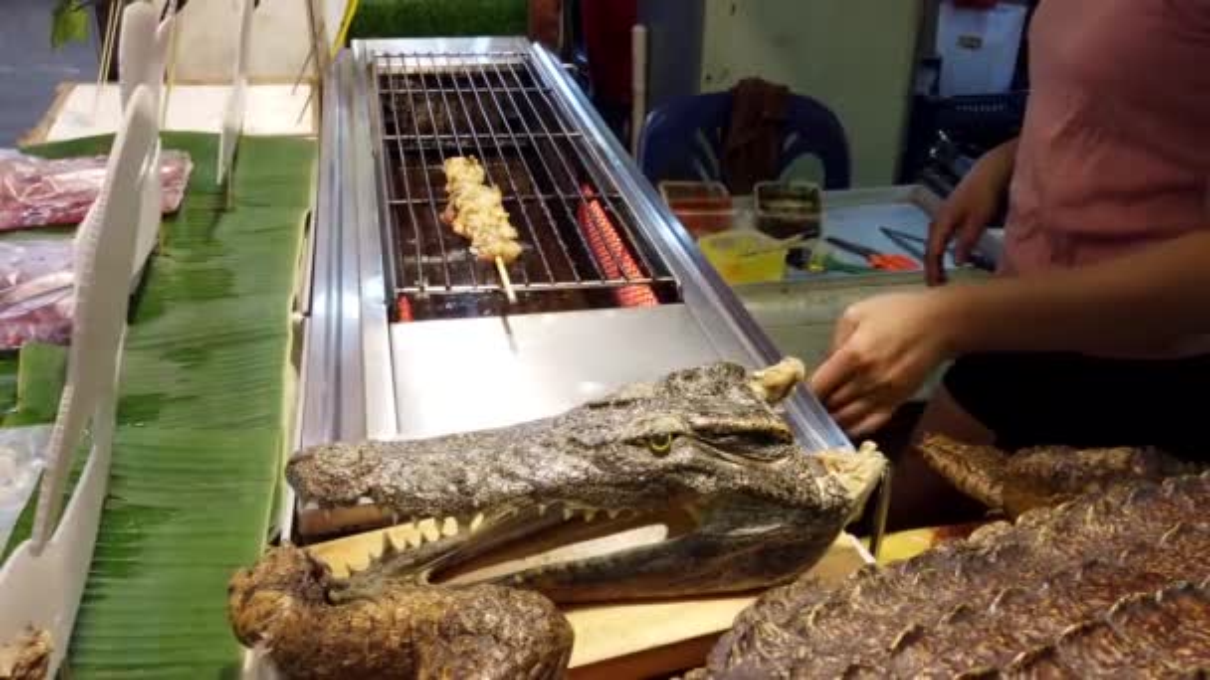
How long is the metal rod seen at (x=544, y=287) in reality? 0.24 metres
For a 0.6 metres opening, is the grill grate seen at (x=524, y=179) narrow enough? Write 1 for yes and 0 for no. 1
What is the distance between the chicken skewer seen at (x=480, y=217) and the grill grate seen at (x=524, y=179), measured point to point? 0.20 metres
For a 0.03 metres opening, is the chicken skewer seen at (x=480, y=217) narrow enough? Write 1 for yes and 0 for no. 0
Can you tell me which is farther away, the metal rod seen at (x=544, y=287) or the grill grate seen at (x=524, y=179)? The grill grate
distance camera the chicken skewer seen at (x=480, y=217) 1.48 metres
